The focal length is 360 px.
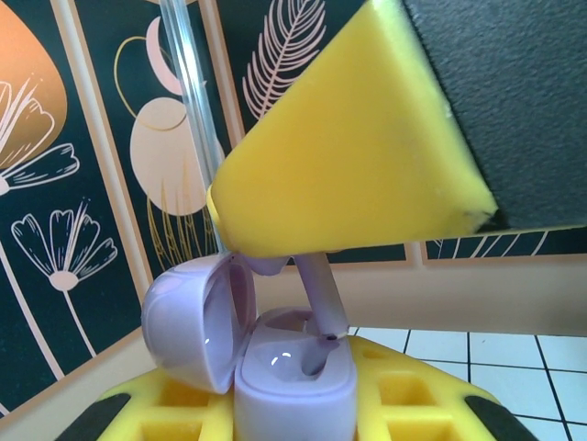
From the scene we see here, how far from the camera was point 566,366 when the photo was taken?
20.07 inches

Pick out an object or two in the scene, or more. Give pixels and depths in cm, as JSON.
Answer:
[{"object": "greyish-lilac stemmed earbud", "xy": [319, 289], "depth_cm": 7.6}, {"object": "small lilac plastic charging case", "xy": [295, 381], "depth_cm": 6.3}]

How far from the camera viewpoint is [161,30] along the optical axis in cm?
77.2

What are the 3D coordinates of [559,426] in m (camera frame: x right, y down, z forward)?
(0.313, 0.238, 0.420)

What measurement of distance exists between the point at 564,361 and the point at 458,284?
0.208 metres

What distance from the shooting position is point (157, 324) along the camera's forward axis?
0.197 feet

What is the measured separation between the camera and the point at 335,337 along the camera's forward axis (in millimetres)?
72

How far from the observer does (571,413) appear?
0.434 m

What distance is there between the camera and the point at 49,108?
0.549 metres

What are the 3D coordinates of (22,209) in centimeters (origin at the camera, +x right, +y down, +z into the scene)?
(-37.8, -1.8, 50.4)

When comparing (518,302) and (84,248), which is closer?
(84,248)

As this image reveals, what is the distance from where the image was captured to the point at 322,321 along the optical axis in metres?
0.074

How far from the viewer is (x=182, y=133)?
804 mm

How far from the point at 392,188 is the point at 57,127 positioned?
0.649 m

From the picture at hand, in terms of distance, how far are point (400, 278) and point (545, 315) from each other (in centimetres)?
25.8

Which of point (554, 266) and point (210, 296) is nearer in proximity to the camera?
point (210, 296)

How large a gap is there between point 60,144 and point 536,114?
654 millimetres

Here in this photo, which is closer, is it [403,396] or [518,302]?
[403,396]
